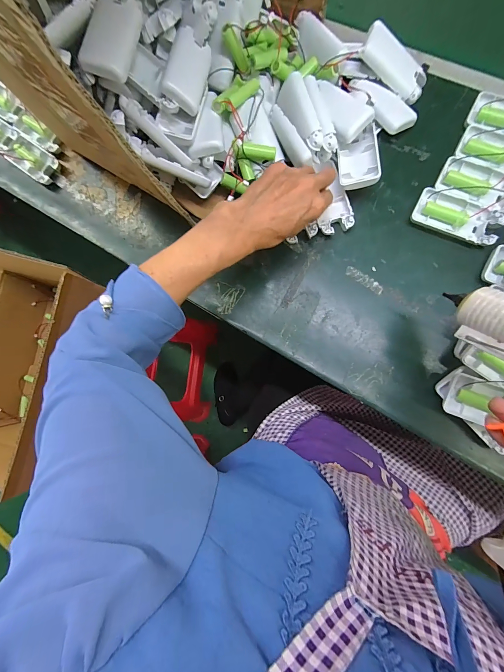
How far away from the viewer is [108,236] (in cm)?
40.4

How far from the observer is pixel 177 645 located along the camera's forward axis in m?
0.118

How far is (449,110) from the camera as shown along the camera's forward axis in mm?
355

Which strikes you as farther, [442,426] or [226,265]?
[442,426]

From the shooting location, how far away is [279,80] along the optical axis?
0.343 m

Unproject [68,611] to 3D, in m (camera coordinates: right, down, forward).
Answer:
(-0.072, 0.109, 0.110)

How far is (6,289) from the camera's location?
58.9 centimetres

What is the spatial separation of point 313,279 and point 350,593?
0.301m

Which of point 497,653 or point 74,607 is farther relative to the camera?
point 497,653

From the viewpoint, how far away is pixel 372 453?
1.680 ft

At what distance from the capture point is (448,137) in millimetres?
347

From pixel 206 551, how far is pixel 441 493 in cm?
49.2

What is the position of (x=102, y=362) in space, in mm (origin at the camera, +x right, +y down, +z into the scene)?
(-128, 22, 239)

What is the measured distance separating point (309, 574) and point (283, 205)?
0.300m

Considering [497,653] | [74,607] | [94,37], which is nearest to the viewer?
[74,607]

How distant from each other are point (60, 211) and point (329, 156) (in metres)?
0.387

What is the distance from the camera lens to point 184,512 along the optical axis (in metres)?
0.185

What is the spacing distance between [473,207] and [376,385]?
0.778 feet

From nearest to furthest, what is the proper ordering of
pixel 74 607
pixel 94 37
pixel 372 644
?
pixel 74 607
pixel 372 644
pixel 94 37

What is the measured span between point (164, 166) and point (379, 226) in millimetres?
267

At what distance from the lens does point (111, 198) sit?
1.357ft

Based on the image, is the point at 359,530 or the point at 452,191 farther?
the point at 452,191

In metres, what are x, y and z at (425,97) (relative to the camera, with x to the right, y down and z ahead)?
(0.224, -0.307, 0.361)
